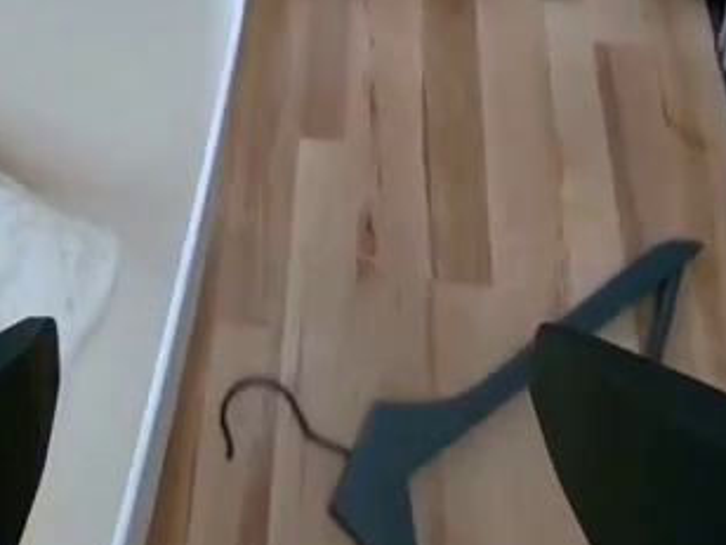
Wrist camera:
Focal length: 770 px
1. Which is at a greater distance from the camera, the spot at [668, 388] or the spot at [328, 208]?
spot at [328, 208]
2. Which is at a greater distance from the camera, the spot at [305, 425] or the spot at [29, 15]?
spot at [305, 425]
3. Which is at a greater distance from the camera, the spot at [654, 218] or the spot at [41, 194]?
spot at [654, 218]
